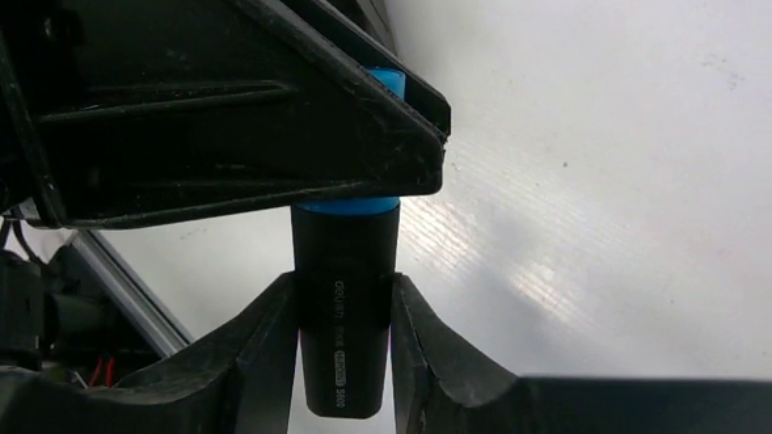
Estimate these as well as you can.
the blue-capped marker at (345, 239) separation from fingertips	0.028m
